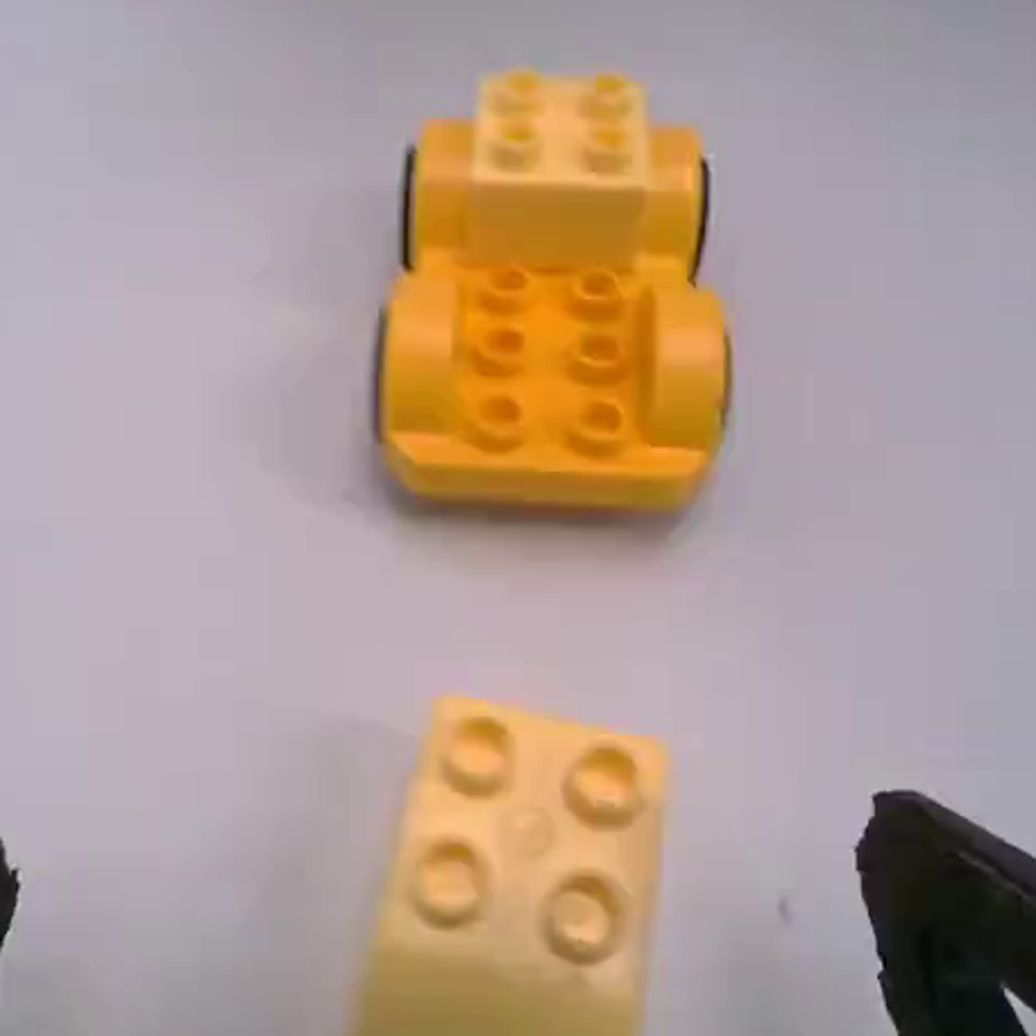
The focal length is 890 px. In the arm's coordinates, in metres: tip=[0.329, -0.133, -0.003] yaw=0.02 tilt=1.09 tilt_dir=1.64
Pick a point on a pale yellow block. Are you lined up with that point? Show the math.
Pale yellow block: pixel (511, 971)
Going straight down, the gripper lands at: (446, 870)
Error right in the image: about 0.007 m
Error up in the image: about -0.010 m
Image right, in the arm's axes = (cos(yaw), sin(yaw)) = (cos(0.02), sin(0.02)) = (1.000, 0.020)
Image up, in the arm's axes = (-sin(yaw), cos(yaw)) = (-0.020, 1.000)
Move = error right * image right + error up * image up = 0.007 * (1.000, 0.020) + (-0.010) * (-0.020, 1.000) = (0.007, -0.010) m
Goal = tip + move = (0.329, -0.133) + (0.007, -0.010) = (0.336, -0.143) m
Length of the move = sqrt(0.007^2 + (-0.010)^2) = 0.012 m
Lined up (within 0.02 m)? 0.012 < 0.02, so yes
